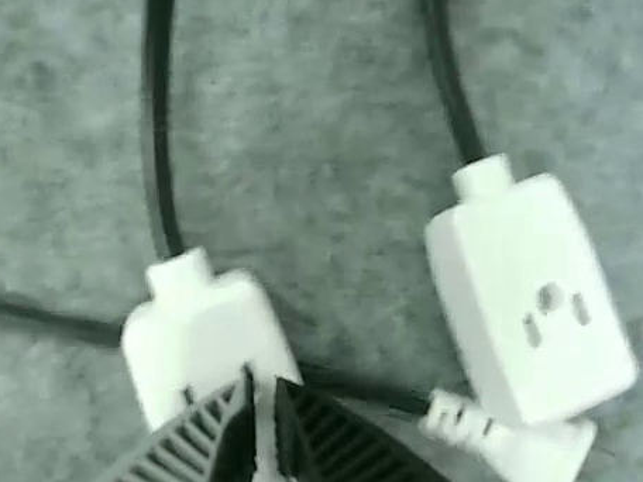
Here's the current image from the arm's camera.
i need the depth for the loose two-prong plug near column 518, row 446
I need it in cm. 14.6 cm
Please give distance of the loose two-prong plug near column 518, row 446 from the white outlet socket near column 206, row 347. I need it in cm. 7.6 cm
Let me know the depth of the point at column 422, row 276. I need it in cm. 15.0 cm
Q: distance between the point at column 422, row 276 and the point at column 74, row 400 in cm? 8.2 cm
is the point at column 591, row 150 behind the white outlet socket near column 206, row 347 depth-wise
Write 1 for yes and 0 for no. 1
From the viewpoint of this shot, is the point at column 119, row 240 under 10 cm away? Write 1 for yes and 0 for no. 0
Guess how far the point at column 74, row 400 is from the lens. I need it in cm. 13.4 cm
